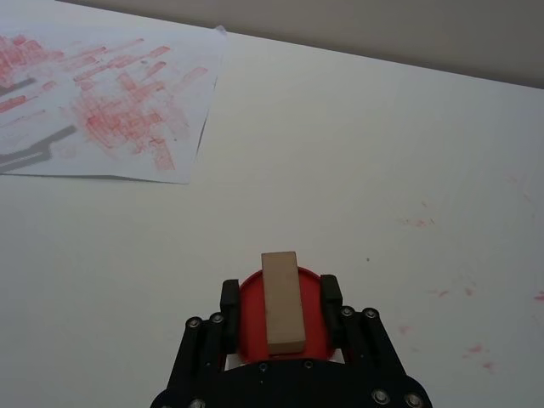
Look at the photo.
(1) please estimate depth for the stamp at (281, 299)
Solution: 15.5 centimetres.
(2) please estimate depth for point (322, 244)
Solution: 22.1 centimetres.
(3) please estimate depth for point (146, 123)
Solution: 28.3 centimetres.
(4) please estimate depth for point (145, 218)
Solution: 23.4 centimetres.
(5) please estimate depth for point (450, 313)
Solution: 19.6 centimetres.
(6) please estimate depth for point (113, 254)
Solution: 21.9 centimetres.
